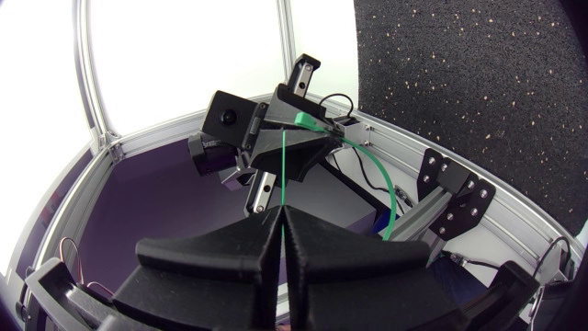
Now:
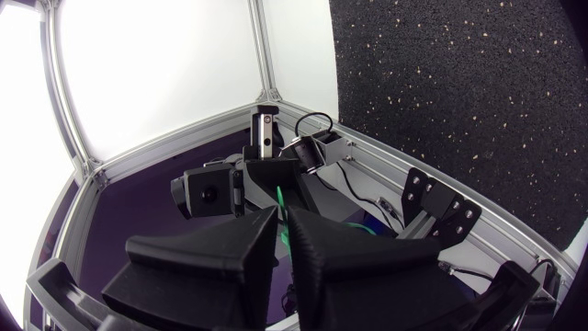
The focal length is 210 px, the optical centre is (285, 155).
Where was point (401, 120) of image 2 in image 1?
[417, 104]
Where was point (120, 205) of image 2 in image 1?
[131, 192]
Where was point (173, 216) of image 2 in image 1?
[183, 206]
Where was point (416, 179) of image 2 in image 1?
[432, 160]
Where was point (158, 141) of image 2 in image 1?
[179, 119]
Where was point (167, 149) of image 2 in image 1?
[187, 128]
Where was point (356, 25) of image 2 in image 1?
[377, 16]
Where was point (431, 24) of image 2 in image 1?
[443, 13]
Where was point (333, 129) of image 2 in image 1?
[352, 114]
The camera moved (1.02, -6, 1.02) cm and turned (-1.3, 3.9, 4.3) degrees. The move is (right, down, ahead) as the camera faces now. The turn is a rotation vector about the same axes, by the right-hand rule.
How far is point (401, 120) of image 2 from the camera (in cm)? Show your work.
Match in image 1: (417, 104)
Lens distortion: too large to triangulate
Depth by eye ~ 33.8 cm
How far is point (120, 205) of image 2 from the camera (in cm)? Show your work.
Match in image 1: (131, 192)
Lens distortion: too large to triangulate
Depth by eye ~ 196.6 cm
